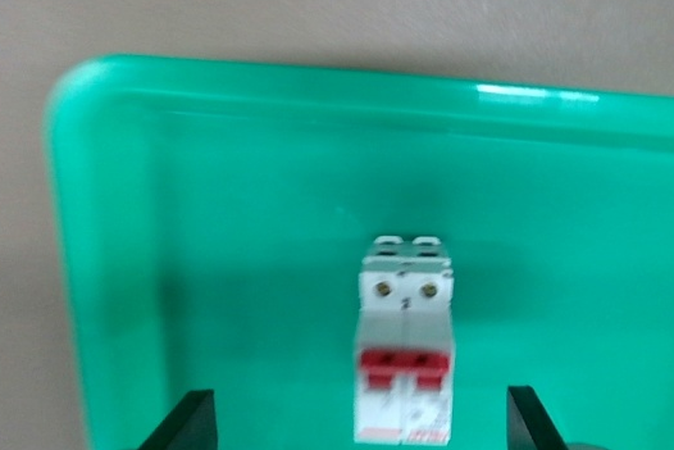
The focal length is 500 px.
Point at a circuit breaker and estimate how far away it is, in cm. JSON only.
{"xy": [404, 344], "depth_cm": 17.5}
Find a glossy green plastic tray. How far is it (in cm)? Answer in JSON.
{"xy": [136, 228], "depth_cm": 23.0}
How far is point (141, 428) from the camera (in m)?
0.255
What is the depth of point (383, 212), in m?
0.225
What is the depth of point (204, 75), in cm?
18.6
